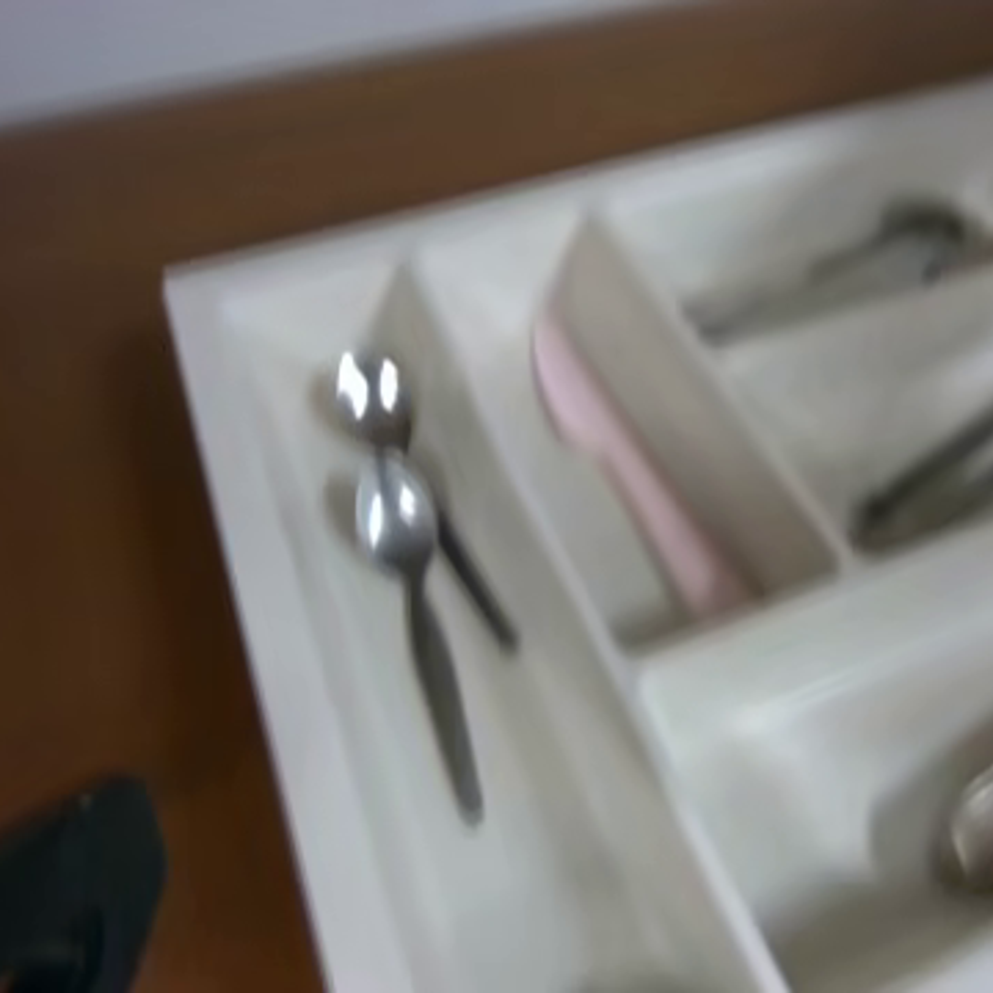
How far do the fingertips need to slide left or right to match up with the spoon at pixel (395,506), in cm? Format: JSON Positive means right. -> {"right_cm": -6.9}
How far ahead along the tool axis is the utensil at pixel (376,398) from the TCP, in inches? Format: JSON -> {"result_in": 10.5}
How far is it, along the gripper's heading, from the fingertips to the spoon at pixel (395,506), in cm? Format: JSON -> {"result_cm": 21.5}
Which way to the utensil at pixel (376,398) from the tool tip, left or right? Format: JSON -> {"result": "left"}
